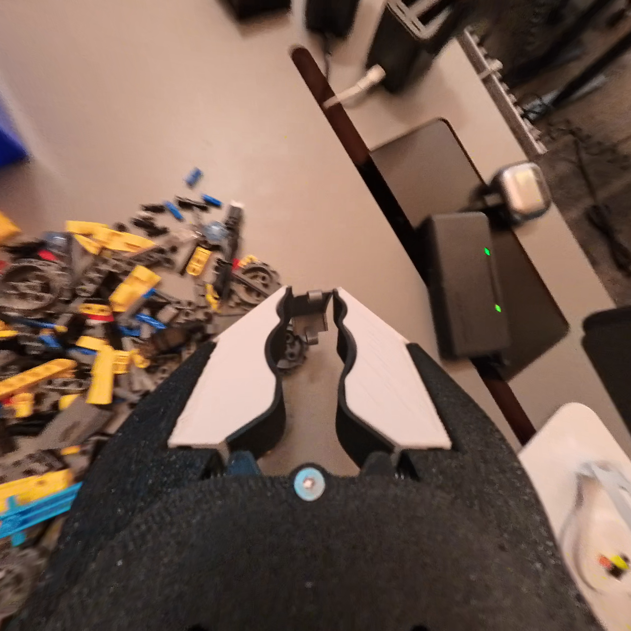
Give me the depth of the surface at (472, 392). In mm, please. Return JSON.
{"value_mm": 242}
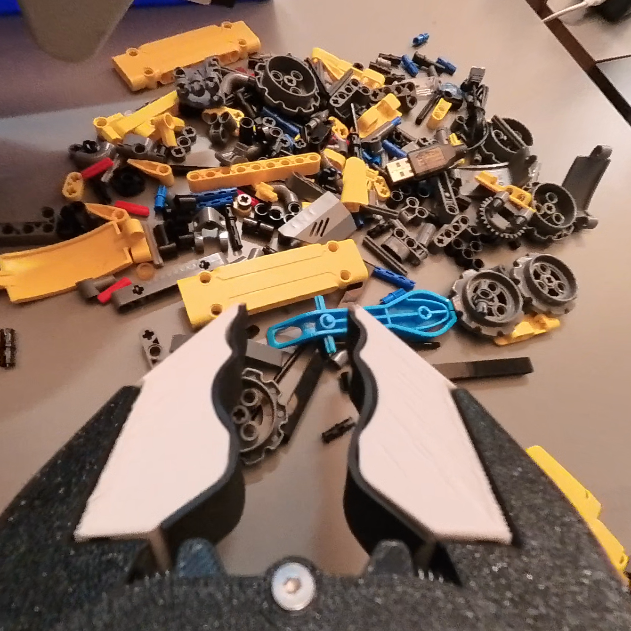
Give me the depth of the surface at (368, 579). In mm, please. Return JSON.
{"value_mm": 50}
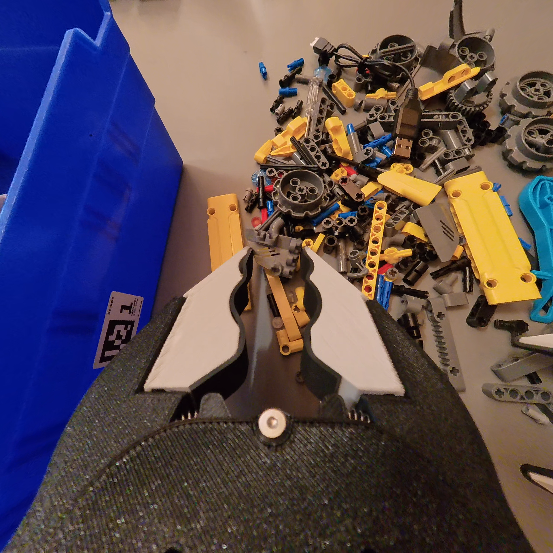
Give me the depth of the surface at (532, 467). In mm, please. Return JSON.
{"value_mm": 102}
